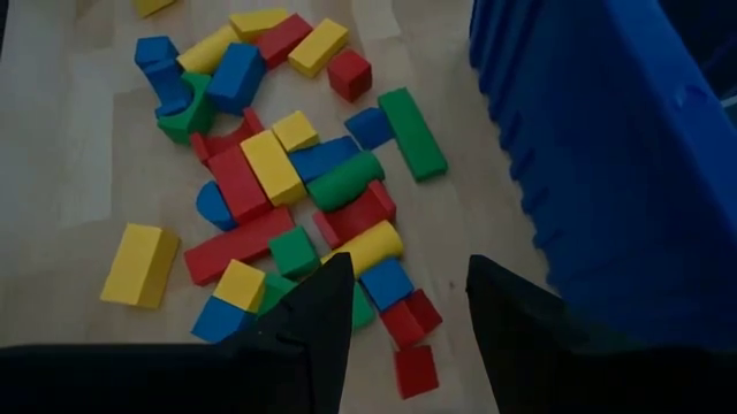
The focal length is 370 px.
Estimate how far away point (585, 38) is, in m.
0.17
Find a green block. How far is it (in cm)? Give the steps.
Location: (423, 155)
Edges: (397, 142), (427, 127)
Size in pixels = sqrt((427 - 397)**2 + (142 - 127)**2) = 34 px
Actual size ~ 3.0 cm
Depth = focal length * actual size / size in pixels = 370 * 3.0 / 34 = 32.6 cm
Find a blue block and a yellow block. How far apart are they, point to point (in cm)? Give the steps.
Blue block: at (242, 69), depth ~ 34.3 cm
Yellow block: at (134, 288), depth ~ 27.4 cm
Offset in the image plane ~ 19.6 cm
Depth offset = 34.3 - 27.4 = 6.9 cm
Straight-line distance = sqrt(offset in the image plane**2 + depth offset**2) = sqrt(19.6**2 + 6.9**2) = 20.8 cm
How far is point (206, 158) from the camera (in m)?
0.31
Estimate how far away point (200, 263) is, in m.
0.29
